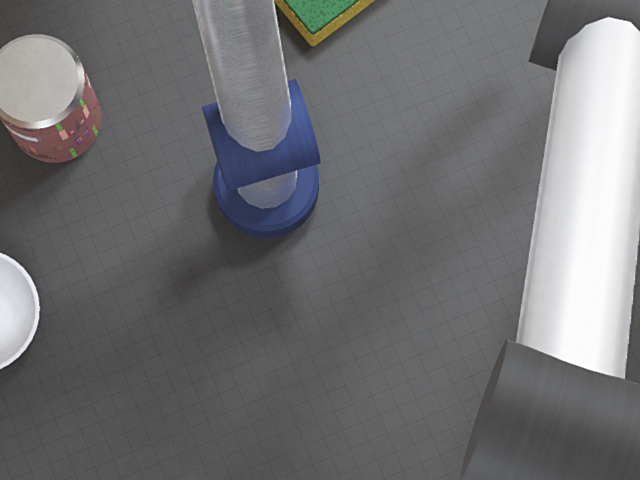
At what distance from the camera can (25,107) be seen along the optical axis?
4.048ft

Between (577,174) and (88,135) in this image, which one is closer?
(577,174)

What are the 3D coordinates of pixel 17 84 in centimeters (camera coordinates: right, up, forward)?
(-22.6, 11.6, 123.7)

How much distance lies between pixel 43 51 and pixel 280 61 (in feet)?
0.818

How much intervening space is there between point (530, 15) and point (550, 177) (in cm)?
45.7

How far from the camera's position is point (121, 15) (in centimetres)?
136.5

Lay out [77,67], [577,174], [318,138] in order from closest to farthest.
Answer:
[577,174]
[77,67]
[318,138]

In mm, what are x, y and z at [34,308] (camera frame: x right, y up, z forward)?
(-223, -54, 1293)

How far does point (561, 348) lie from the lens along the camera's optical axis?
33.60 inches

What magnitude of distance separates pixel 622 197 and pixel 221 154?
12.95 inches

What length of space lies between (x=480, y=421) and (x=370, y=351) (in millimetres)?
459

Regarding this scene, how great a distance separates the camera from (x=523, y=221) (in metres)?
1.331

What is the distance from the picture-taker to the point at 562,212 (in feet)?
2.989

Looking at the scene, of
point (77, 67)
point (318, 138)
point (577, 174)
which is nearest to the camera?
point (577, 174)

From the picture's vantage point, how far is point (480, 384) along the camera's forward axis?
130.4 centimetres

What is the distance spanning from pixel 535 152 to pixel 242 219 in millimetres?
247

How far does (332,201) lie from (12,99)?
0.884ft

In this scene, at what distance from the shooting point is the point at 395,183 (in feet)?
4.385

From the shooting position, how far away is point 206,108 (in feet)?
3.809

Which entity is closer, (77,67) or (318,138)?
(77,67)

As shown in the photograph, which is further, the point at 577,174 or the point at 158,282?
the point at 158,282

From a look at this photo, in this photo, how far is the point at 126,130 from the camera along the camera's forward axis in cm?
134.4

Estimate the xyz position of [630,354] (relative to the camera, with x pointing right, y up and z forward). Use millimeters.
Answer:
(246, -91, 1309)
